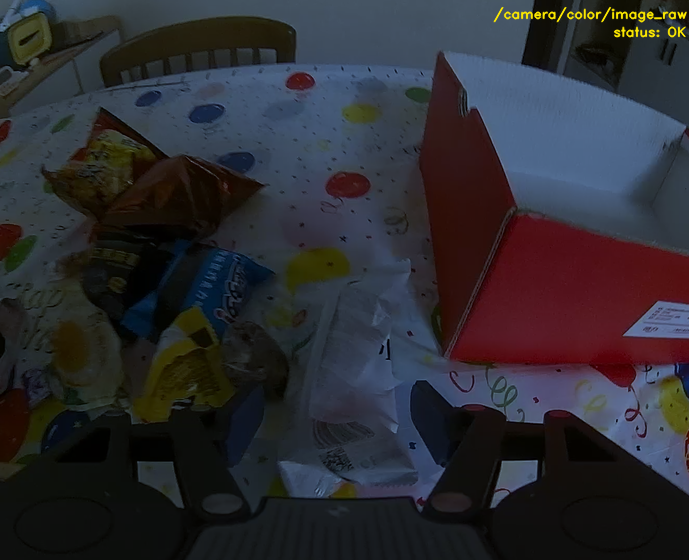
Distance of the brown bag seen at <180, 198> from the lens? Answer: Around 21.9 cm.
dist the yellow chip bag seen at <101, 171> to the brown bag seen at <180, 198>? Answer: Roughly 8.6 cm in a straight line.
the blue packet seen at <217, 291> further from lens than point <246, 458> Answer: yes
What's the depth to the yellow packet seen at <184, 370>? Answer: Depth: 16.2 cm.
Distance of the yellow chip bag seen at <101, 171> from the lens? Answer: 23.7 cm, roughly.
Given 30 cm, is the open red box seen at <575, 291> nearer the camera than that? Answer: yes
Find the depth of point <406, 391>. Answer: 19.4 cm from the camera.
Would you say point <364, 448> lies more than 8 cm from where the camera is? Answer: yes
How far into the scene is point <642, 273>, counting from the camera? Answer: It's about 13.5 cm away.
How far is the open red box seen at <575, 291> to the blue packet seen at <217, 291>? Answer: It comes to 17.6 cm.
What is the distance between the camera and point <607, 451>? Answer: Point <607, 451> sits about 6.3 cm away.
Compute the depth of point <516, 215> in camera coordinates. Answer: 12.8 cm, roughly.
